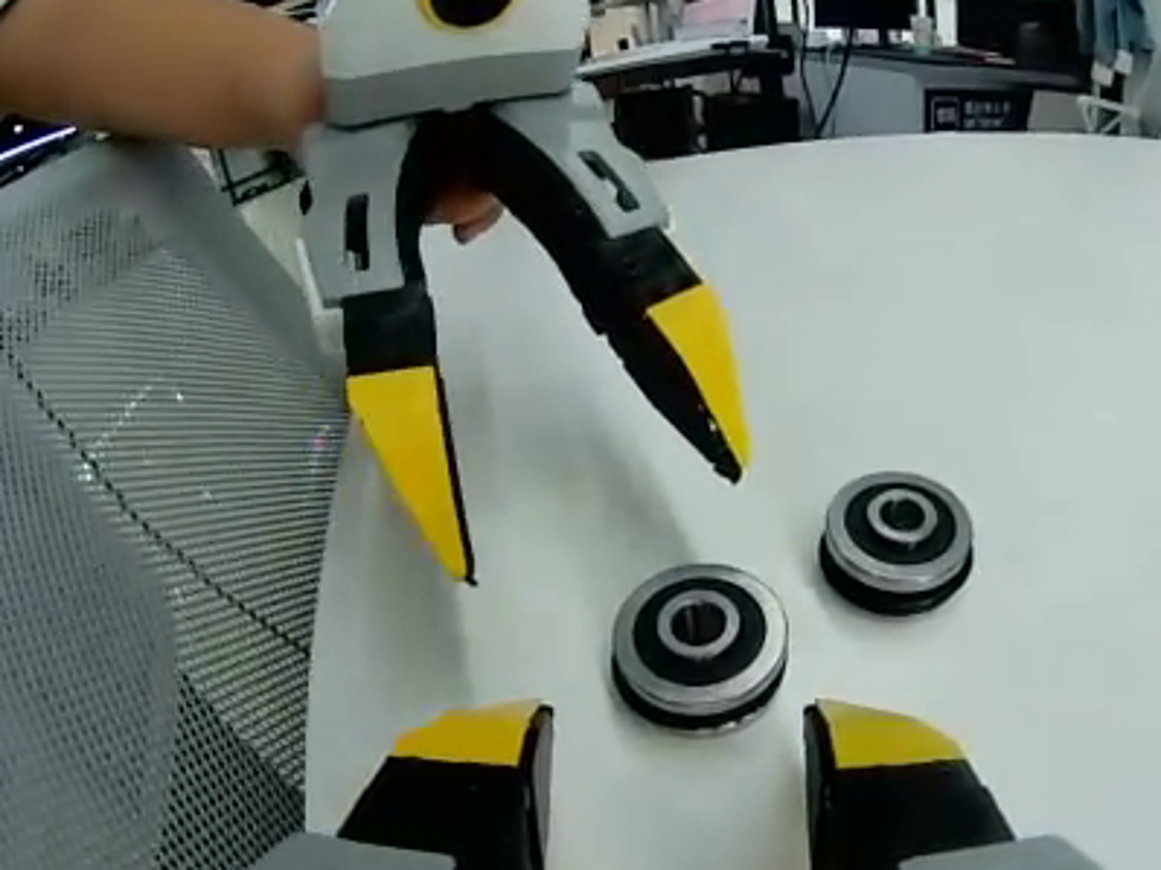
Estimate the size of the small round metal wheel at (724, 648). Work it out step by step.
True span ≈ 4.1 cm
Endpoints: (612, 648), (787, 648)
Apparent span = 787 - 612 = 175 px
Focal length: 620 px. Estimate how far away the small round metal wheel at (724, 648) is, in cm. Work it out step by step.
Depth = focal length × true span / apparent span = 620 × 4.1 / 175 = 14.5 cm
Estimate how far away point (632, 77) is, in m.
0.679
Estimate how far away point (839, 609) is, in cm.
15.8
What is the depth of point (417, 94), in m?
0.144
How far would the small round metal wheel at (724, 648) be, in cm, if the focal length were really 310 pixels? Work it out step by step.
Depth = focal length × true span / apparent span = 310 × 4.1 / 175 = 7.3 cm
